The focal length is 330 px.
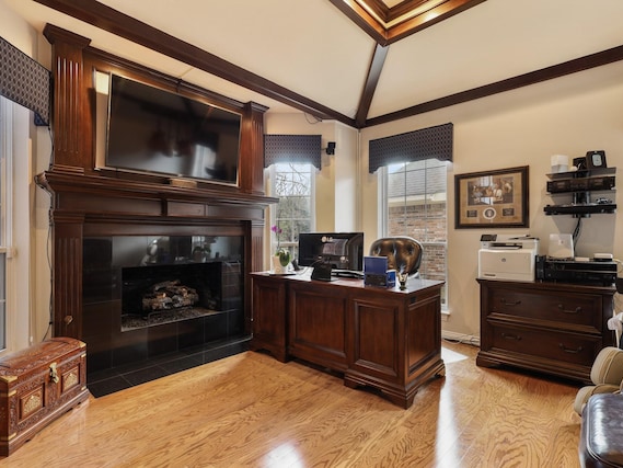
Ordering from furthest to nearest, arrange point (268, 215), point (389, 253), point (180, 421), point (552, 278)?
point (268, 215)
point (389, 253)
point (552, 278)
point (180, 421)

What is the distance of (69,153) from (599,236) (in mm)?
4550

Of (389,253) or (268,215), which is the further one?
(268,215)

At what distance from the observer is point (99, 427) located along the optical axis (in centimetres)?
198

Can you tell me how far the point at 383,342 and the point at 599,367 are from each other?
132cm

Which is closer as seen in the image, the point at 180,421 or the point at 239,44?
the point at 180,421

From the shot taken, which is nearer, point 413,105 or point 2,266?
point 2,266

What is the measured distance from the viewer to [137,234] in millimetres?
3008

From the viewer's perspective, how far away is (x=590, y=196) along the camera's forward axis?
3.06 m

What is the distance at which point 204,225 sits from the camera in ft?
11.6

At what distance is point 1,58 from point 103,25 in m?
0.73

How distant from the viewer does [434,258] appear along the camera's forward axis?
13.3 feet

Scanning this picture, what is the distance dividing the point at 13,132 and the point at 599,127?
4.87 m

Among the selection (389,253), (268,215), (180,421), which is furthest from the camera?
(268,215)

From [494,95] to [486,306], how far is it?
2187 millimetres

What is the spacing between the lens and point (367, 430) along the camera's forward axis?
2035 millimetres

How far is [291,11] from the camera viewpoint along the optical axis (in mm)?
2897

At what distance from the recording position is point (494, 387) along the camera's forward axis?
2643 mm

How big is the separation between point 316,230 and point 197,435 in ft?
9.14

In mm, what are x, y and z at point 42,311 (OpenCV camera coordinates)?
(-2140, 616, 2512)

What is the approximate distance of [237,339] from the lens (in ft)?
12.2

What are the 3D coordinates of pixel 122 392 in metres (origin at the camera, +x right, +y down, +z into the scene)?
(-1.44, 1.20, 2.42)

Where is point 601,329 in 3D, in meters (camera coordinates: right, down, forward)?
(2.17, 0.72, 2.59)
